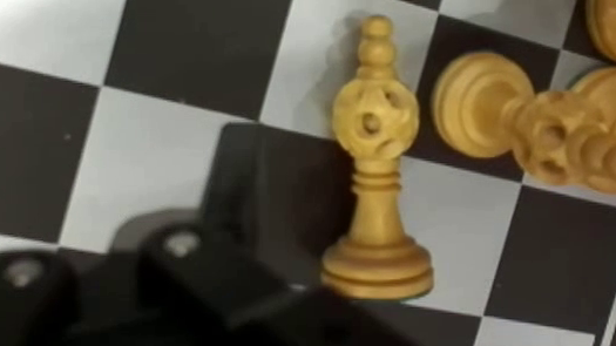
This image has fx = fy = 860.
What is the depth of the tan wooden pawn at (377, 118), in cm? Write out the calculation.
Physical size ≈ 6.8 cm
Edge pixels: (377, 15), (377, 299)
Apparent size = 299 - 15 = 284 px
Distance from the camera = focal length · physical size / apparent size = 860 · 6.8 / 284 = 20.6 cm
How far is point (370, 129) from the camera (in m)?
0.212
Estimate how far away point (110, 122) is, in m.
0.205
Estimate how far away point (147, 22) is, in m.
0.205
